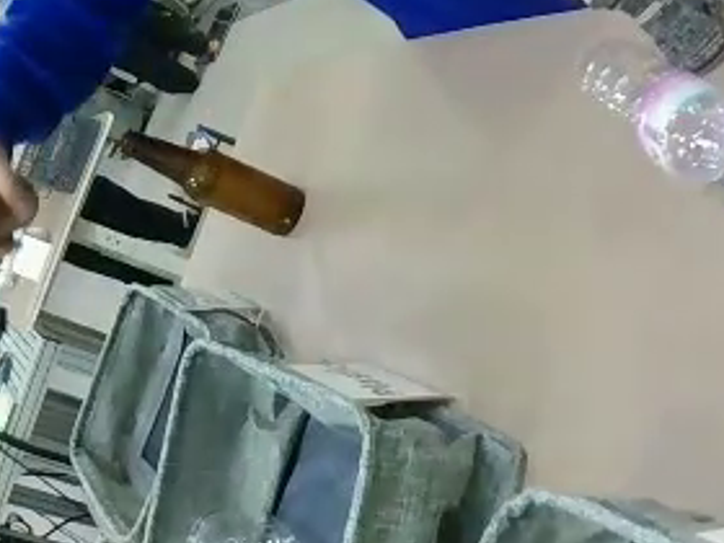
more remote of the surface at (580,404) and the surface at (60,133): surface at (60,133)
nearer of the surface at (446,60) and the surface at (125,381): surface at (446,60)
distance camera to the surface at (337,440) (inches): 28.3
